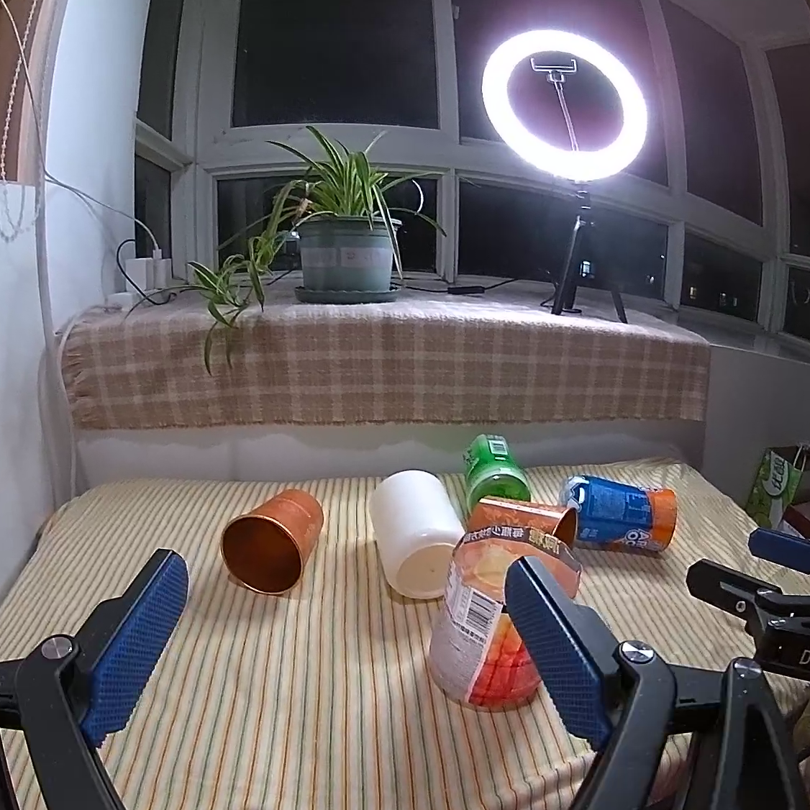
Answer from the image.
The white cup located at (418, 527) has a width of 7 cm.
The white cup located at (418, 527) appears at a camera distance of 32 cm.
The copper cup located at (266, 547) sits 37 cm from the camera.
